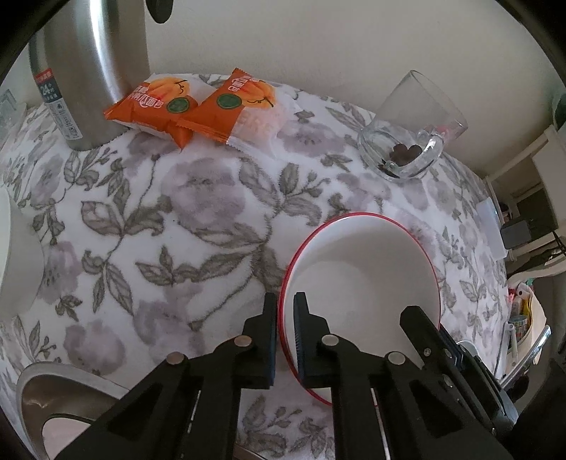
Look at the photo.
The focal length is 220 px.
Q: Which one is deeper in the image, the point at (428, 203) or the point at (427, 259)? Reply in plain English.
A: The point at (428, 203) is further away.
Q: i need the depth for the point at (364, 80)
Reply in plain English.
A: Approximately 24 cm.
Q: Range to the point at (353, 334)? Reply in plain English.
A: Close to 15 cm.
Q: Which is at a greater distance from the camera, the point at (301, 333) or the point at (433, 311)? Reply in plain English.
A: I think the point at (433, 311).
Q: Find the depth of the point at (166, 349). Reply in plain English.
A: Looks like 12 cm.
